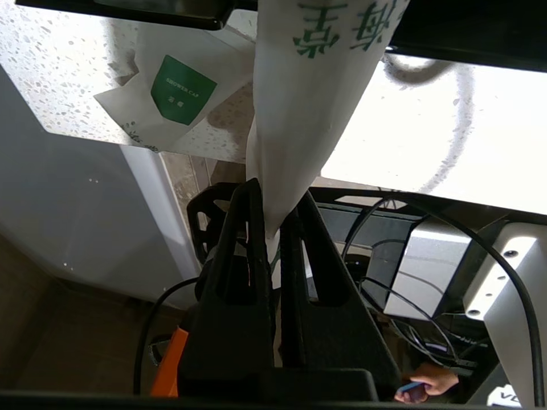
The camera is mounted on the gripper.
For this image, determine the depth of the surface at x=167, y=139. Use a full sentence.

Looking through the camera, the surface at x=167, y=139 is about 8.1 inches away.

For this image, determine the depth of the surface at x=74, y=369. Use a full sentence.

Looking through the camera, the surface at x=74, y=369 is about 61.9 inches away.

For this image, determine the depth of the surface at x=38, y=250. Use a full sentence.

Looking through the camera, the surface at x=38, y=250 is about 52.6 inches away.

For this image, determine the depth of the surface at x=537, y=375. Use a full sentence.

Looking through the camera, the surface at x=537, y=375 is about 12.4 inches away.

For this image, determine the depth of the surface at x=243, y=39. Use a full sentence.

Looking through the camera, the surface at x=243, y=39 is about 7.3 inches away.

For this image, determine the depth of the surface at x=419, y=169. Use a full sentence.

Looking through the camera, the surface at x=419, y=169 is about 9.7 inches away.

